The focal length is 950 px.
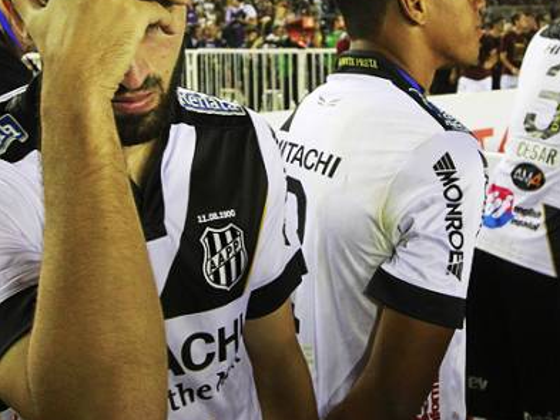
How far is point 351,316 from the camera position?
2.19 meters

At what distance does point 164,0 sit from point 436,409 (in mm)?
1299

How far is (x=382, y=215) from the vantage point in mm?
2100

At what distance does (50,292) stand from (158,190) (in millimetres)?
419

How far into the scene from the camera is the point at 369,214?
83.0 inches

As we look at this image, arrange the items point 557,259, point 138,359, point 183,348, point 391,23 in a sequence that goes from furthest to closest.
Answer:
point 557,259, point 391,23, point 183,348, point 138,359

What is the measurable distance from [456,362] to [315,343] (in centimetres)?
32

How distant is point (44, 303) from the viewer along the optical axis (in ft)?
3.68

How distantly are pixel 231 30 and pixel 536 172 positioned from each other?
16.4m

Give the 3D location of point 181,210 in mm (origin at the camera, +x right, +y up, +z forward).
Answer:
(-158, 0, 1524)

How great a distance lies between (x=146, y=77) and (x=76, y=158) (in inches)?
10.3

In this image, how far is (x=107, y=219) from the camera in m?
1.12

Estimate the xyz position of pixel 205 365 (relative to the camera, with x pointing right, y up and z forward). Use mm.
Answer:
(-122, -255, 1567)

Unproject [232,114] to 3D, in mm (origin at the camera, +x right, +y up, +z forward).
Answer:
(-83, 168, 1679)

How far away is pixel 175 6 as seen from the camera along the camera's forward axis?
1246 millimetres

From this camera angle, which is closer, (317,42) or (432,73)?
(432,73)

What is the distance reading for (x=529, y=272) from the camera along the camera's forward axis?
3.80m

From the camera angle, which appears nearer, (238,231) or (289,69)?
(238,231)

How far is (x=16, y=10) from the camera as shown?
1303 mm

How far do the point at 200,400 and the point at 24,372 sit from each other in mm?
461

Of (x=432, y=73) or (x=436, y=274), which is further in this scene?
(x=432, y=73)

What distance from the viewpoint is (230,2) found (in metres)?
24.8

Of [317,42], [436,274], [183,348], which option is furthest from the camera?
[317,42]
